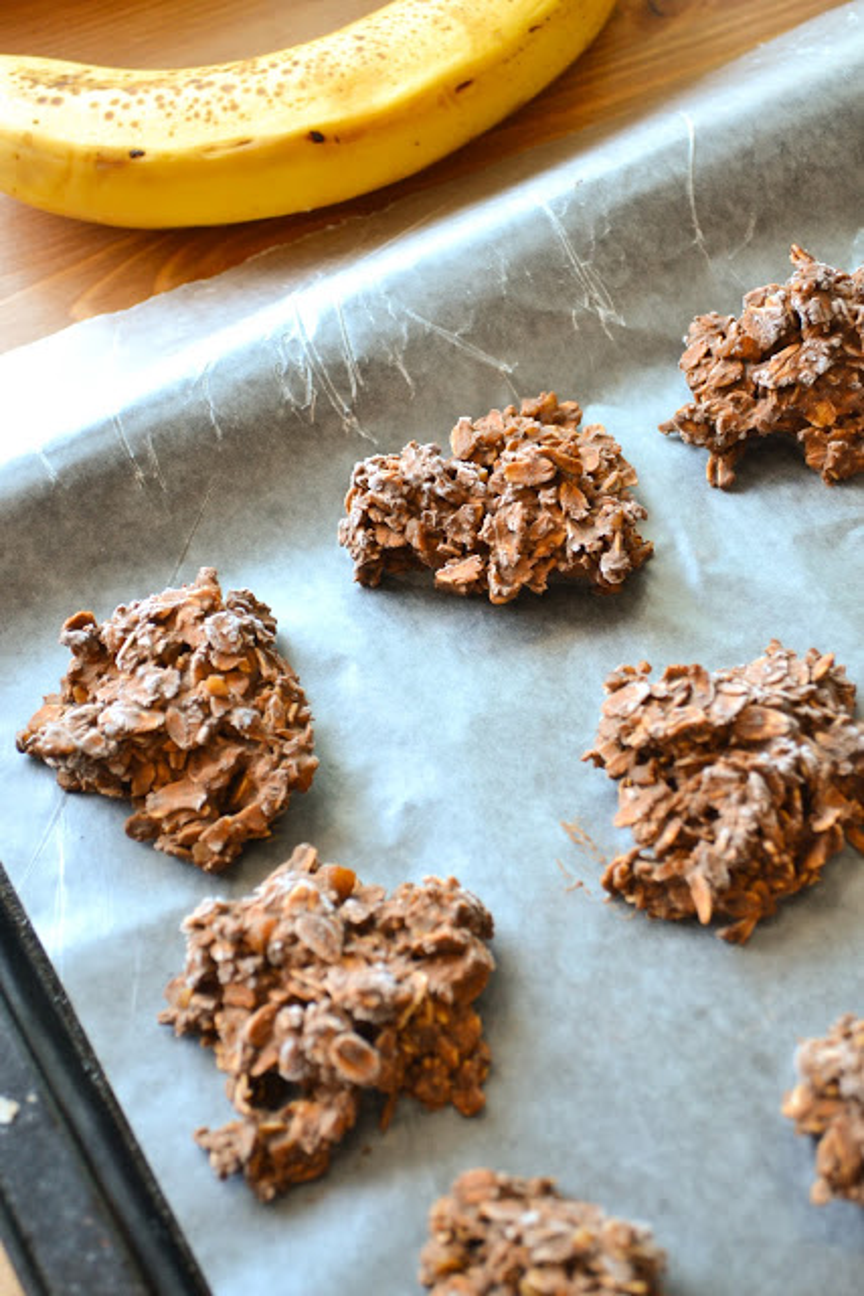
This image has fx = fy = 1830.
Is it the case that the nut chunk at <330, 1009> is closer to the camera than point <492, 29>?
A) Yes
B) No
A
How far from the camera would you say point <255, 715> is?
A) 733 millimeters
B) 369 millimeters
B
Distance of point <697, 642> relative to the nut chunk at <330, 1009>?
A) 225 millimeters
B) 427 millimeters
C) 119 millimeters
D) 808 millimeters
C
What depth does the camera see point <711, 391> at?
A) 839 millimeters
B) 413 millimeters
C) 589 millimeters
D) 1196 millimeters
B
Along the viewing direction, how far away is point <697, 642>?
A) 391 millimeters
B) 736 millimeters
A
What distance is there between point <492, 29> and point <711, 391>?
A) 192 millimeters
B) 110 millimeters
B
